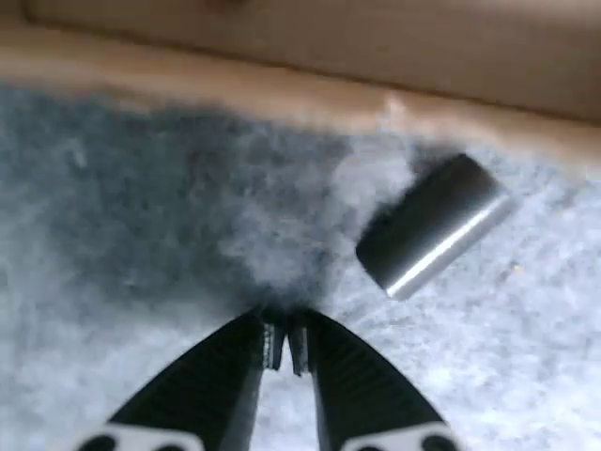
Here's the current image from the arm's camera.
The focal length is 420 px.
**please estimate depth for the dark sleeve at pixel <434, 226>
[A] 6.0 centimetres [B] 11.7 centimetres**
[B] 11.7 centimetres

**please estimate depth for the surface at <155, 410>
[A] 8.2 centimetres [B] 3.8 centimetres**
[A] 8.2 centimetres

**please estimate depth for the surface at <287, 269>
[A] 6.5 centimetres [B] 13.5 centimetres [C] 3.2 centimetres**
[B] 13.5 centimetres

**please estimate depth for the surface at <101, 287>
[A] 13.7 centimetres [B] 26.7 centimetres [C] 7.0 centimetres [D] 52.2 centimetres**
[A] 13.7 centimetres

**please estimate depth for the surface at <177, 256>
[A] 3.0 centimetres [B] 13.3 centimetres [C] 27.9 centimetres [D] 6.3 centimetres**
[B] 13.3 centimetres

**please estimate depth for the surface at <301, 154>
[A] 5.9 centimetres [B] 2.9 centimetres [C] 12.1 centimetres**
[C] 12.1 centimetres

